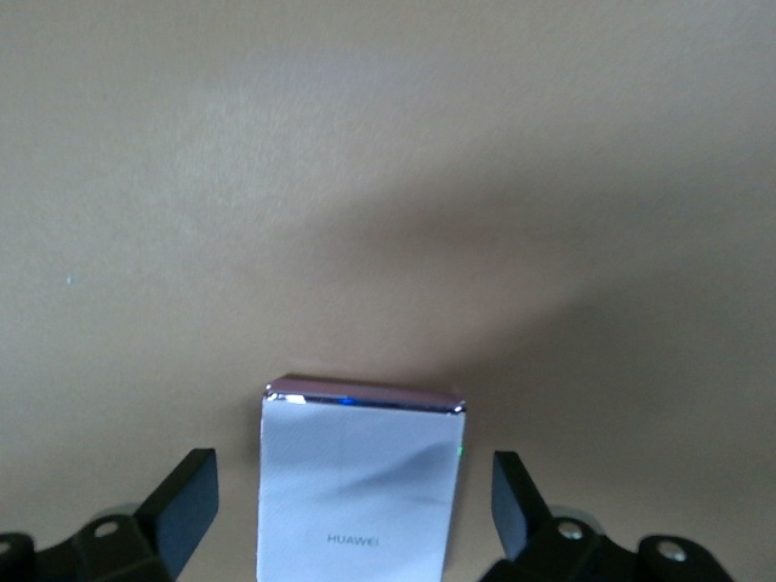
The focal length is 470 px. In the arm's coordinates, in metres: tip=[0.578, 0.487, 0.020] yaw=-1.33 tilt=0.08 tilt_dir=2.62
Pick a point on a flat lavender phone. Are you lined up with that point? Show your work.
Flat lavender phone: at (360, 486)
Going straight down, the gripper lands at: (361, 456)
Offset right in the picture ≈ -0.001 m
Offset up in the picture ≈ -0.013 m
Picture right, in the arm's axes = (cos(yaw), sin(yaw)) = (cos(-1.33), sin(-1.33)) = (0.238, -0.971)
Picture up, in the arm's axes = (-sin(yaw), cos(yaw)) = (0.971, 0.238)
Move = offset right × picture right + offset up × picture up = -0.001 × (0.238, -0.971) + (-0.013) × (0.971, 0.238) = (-0.013, -0.002) m
New position = tip + move = (0.578, 0.487) + (-0.013, -0.002) = (0.565, 0.485) m
Distance to move = √((-0.013)² + (-0.002)²) = 0.013 m
Lined up (within 0.02 m)? 0.013 < 0.02, so yes
